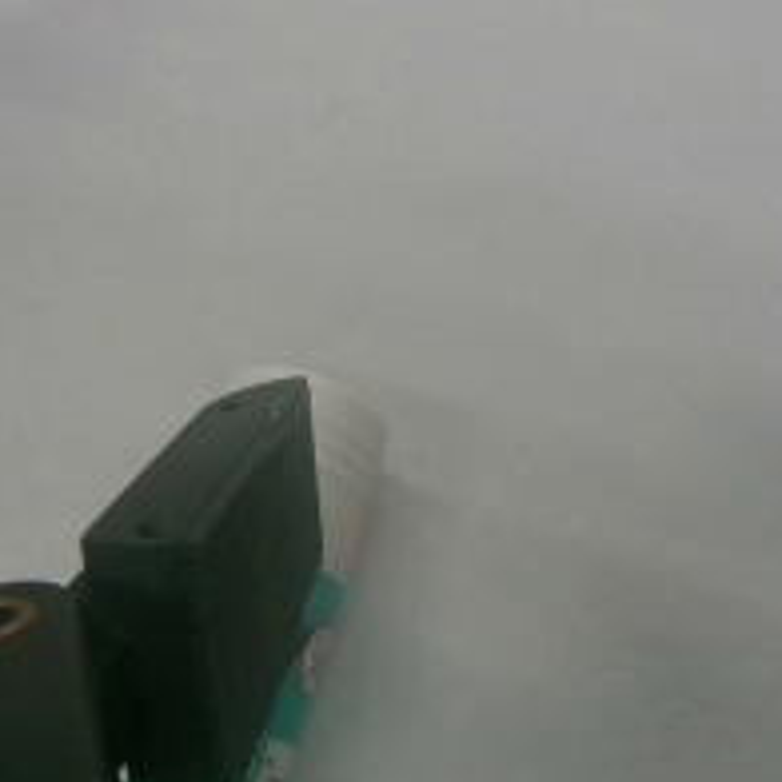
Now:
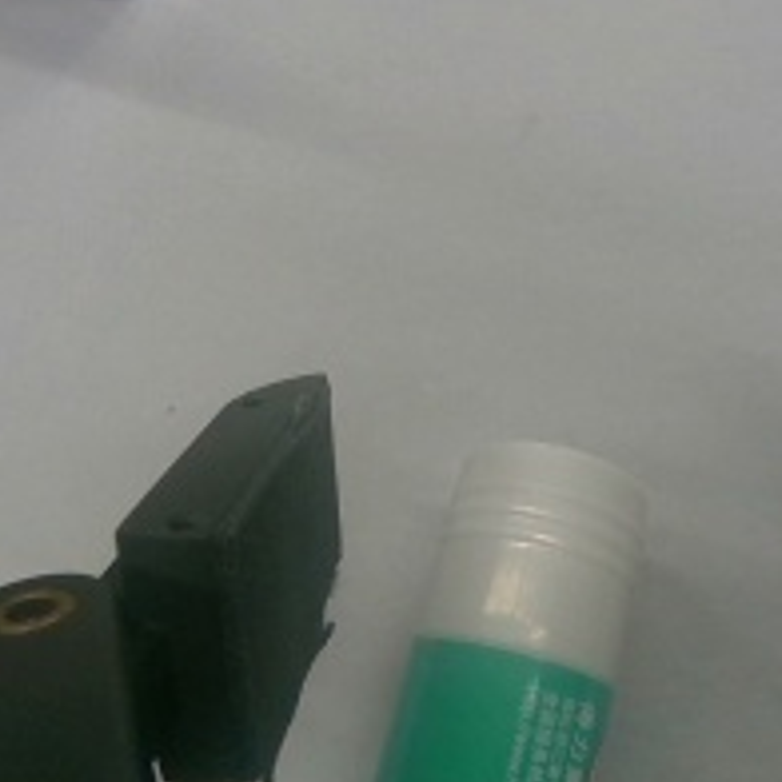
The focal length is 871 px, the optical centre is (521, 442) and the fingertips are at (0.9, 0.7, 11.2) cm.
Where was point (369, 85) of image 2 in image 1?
[186, 77]
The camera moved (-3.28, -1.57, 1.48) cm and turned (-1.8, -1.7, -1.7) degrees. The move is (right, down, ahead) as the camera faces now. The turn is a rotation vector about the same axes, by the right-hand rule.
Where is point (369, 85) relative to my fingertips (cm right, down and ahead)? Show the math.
Match in image 1: (186, 77)
Lens distortion: small
Without the rotation = (186, 77) rotated by (1.8, 1.7, 1.7) degrees = (222, 39)
Disparity in x = 222 - 369 = -147 px
Pixels from centre = 222 - 521 = -299 px
Depth = (focal length × move right - pixels from centre × move ahead) / disparity = (871 × (-3.28) - (-299) × 1.48) / (-147) = (-2856.88 - (-442.52)) / (-147) = -2414.36 / (-147) = 16.4 cm
Right of the camera = (x - centre x) × depth / focal length = (369 - 521) × 16.4 / 871 = -2.9 cm
Down from the camera = (y - centre y) × depth / focal length = (85 - 442) × 16.4 / 871 = -6.7 cm
Offset = (right, down, depth) - fingertips = (-2.9, -6.7, 16.4) - (0.9, 0.7, 11.2) = (-3.8, -7.4, 5.2) cm
If I closed now, would that point be between the fingertips? no
